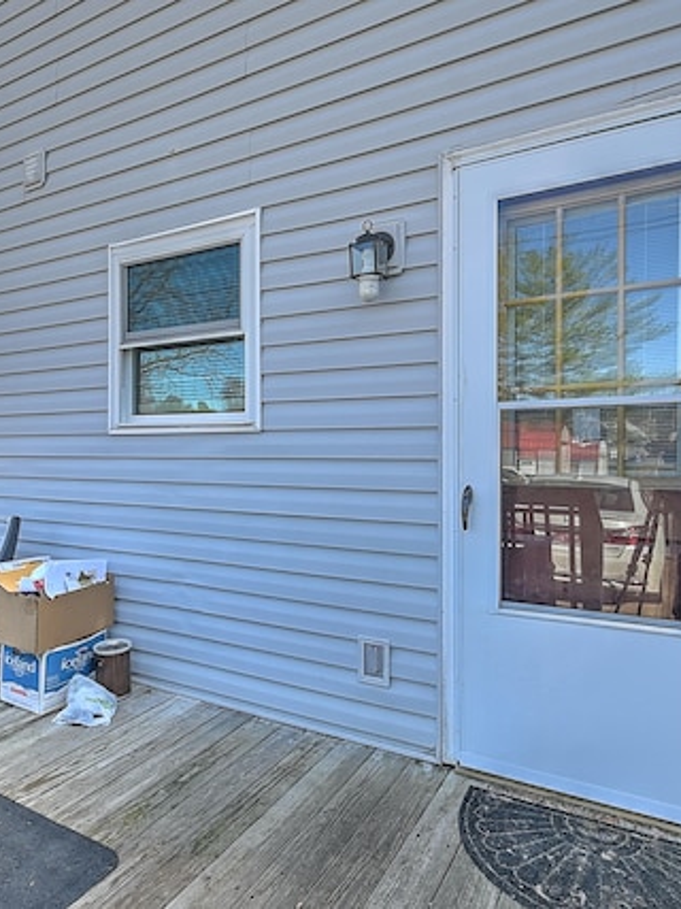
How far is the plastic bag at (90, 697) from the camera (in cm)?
284.0
